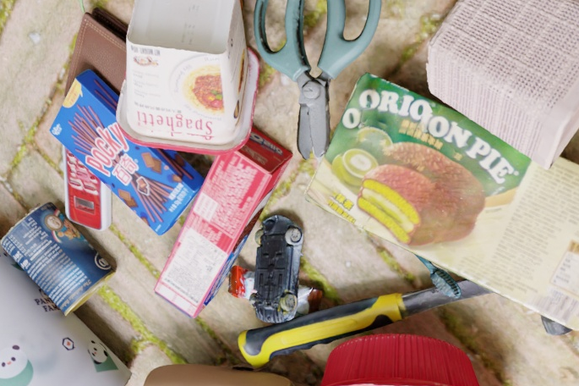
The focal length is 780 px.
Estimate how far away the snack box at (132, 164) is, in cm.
76.6
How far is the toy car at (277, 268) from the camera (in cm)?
76.0
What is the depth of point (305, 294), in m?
0.79
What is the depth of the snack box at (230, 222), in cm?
77.1
